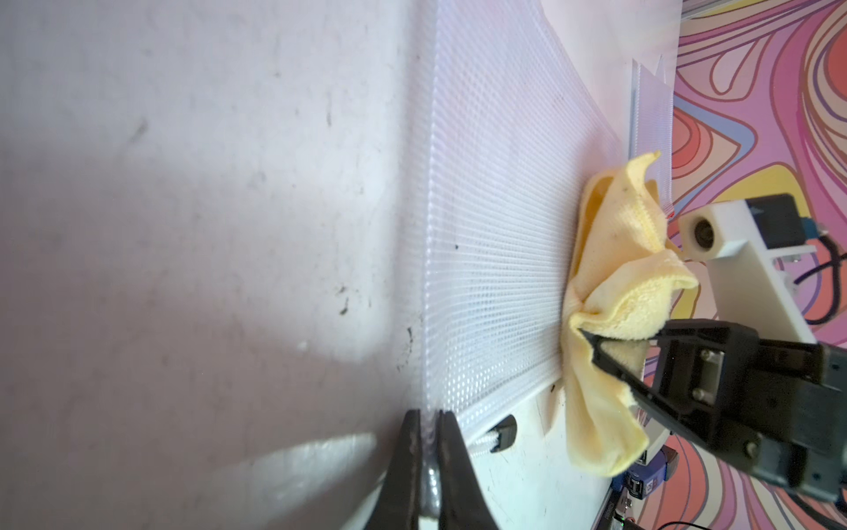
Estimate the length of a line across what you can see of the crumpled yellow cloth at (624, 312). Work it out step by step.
Actual size ≈ 6.0 cm
Opposite edges: (565, 294), (663, 325)
Size in pixels = √((663 − 565)² + (325 − 294)²) = 103 px
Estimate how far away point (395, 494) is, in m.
0.064
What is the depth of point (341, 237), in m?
0.072
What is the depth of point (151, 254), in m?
0.048
